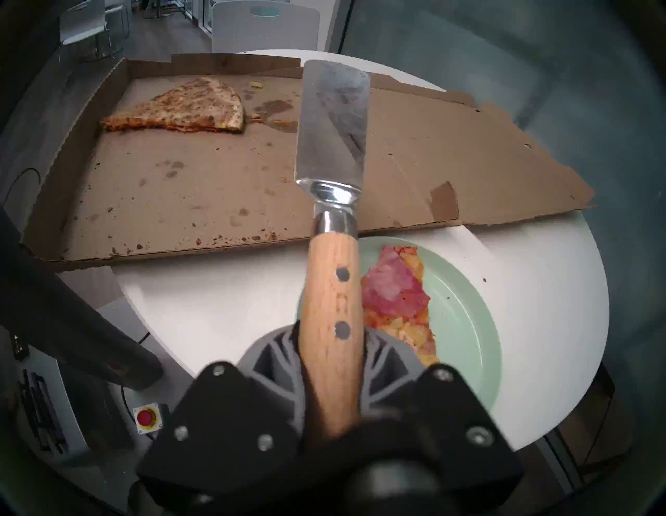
please estimate depth for the surface at x=207, y=266
Report lengths in metres. 0.214
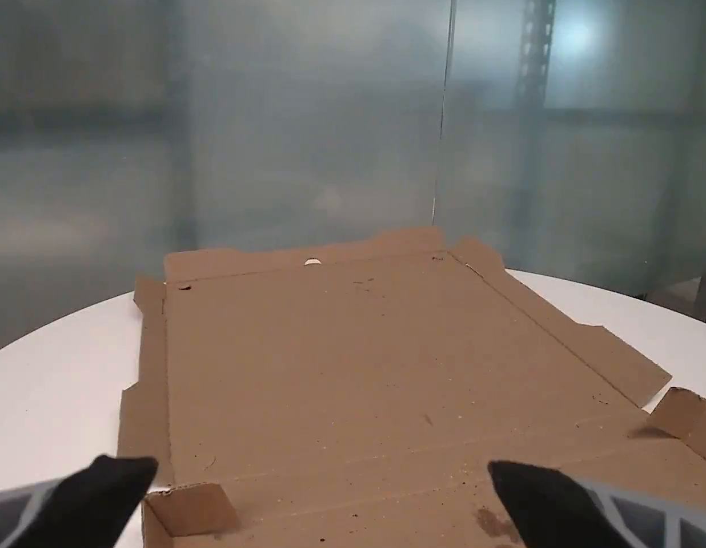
please estimate depth for the surface at x=250, y=457
Report lengths in metres. 0.399
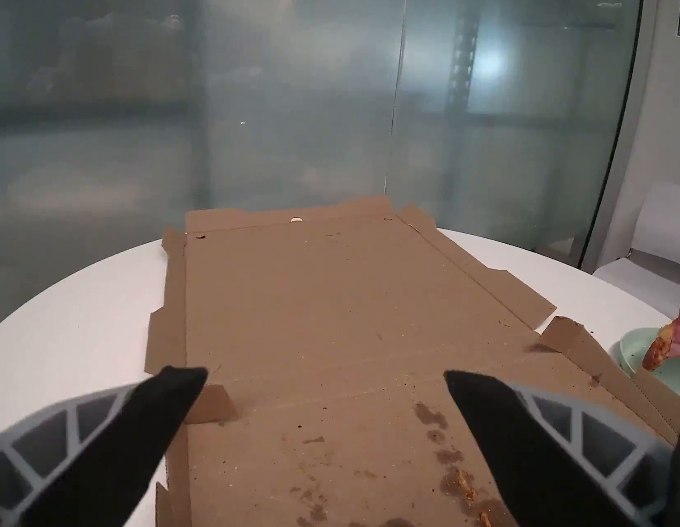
please estimate depth for the surface at x=57, y=301
Report lengths in metres. 0.468
